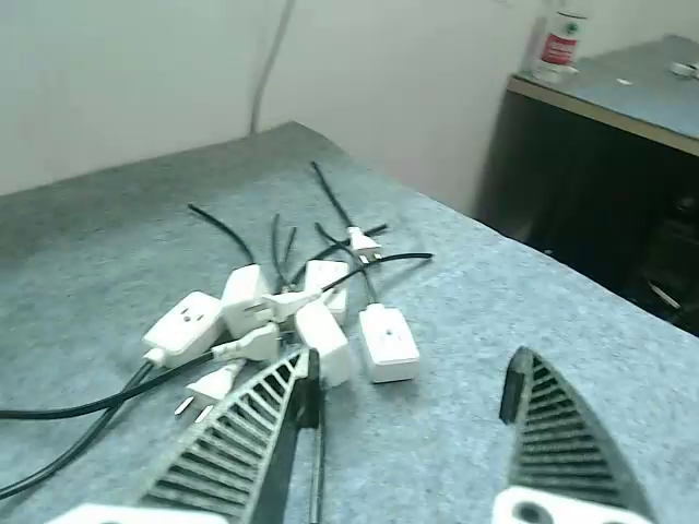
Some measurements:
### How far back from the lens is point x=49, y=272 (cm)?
36.0

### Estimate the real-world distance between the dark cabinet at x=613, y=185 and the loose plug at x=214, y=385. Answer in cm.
124.1

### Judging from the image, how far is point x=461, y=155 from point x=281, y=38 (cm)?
53.8

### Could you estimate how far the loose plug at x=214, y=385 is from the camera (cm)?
27.7

